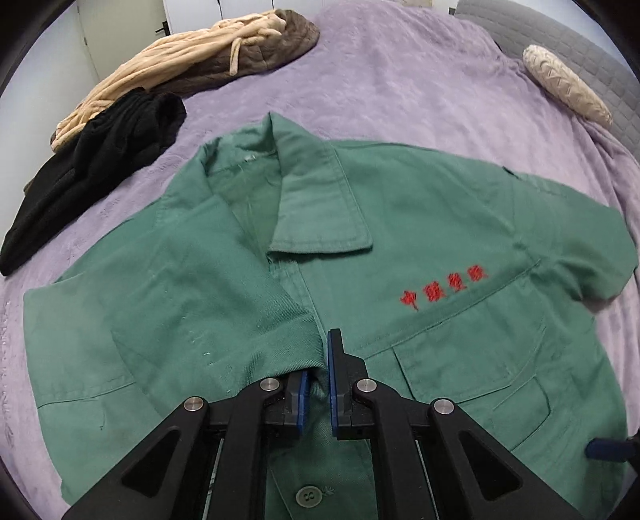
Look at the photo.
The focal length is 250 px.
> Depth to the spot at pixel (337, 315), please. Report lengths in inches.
5.9 inches.
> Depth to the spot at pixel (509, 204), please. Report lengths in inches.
7.2 inches.
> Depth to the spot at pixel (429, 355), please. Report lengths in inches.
5.2 inches.
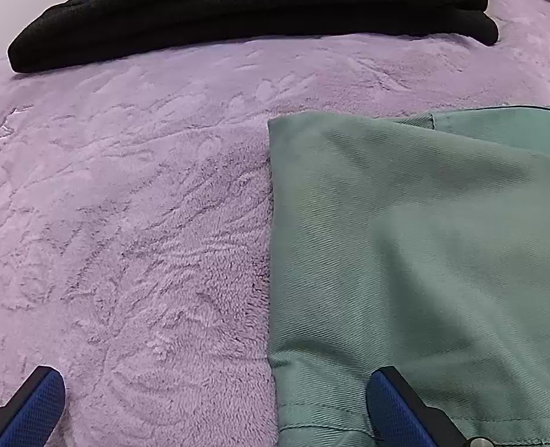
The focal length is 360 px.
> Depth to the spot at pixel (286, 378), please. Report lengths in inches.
3.8 inches.
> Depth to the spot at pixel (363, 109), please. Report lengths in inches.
6.7 inches.
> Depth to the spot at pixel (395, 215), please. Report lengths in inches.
4.6 inches.
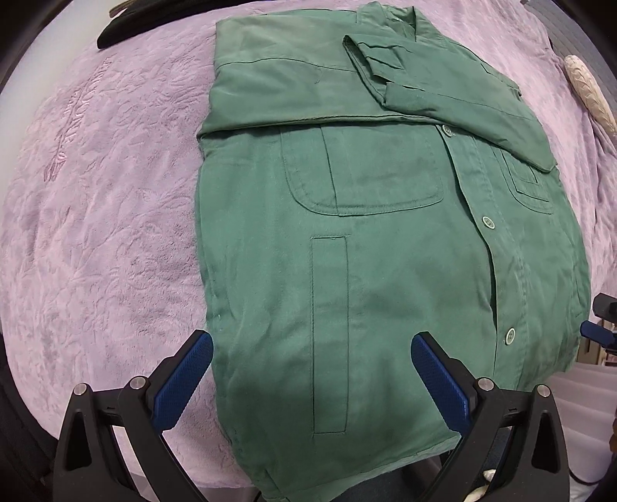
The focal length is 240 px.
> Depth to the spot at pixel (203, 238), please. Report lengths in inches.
6.1 inches.
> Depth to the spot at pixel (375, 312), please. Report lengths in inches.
6.0 inches.
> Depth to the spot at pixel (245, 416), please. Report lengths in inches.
5.1 inches.
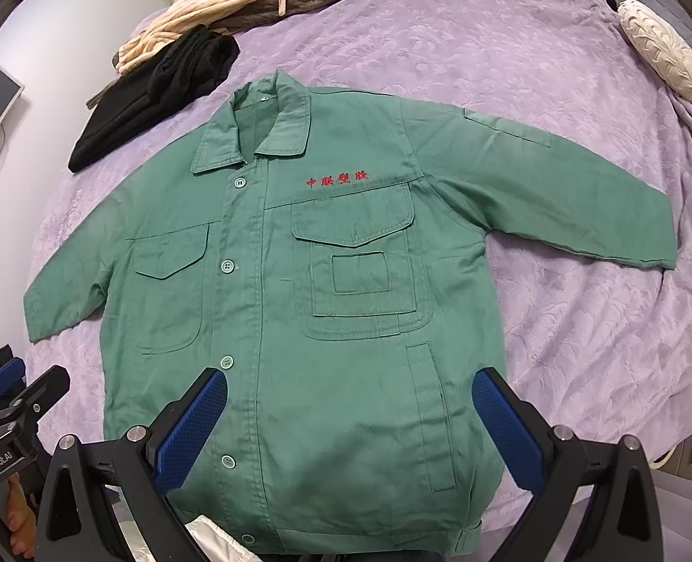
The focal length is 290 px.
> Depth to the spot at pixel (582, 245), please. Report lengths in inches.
9.7 inches.
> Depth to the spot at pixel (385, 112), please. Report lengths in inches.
12.8 inches.
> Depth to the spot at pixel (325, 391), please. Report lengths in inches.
10.0 inches.
